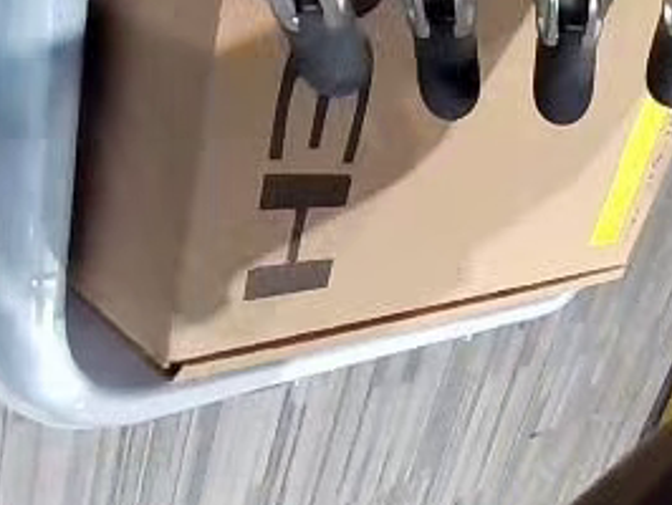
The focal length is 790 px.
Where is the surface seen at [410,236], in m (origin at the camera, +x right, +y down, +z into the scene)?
(0.033, -0.007, 0.348)

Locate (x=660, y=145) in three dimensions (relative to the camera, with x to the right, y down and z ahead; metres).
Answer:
(0.182, -0.063, 0.424)

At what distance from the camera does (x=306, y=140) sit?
0.299m

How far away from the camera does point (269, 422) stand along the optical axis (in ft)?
4.094

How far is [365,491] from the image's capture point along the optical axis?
1.487 m

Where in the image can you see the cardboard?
[420,195]

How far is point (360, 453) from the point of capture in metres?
1.425

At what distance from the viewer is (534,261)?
405mm

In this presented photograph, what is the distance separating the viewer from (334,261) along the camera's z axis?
0.332m

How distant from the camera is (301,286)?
1.080 feet

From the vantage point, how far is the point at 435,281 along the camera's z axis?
0.371 m
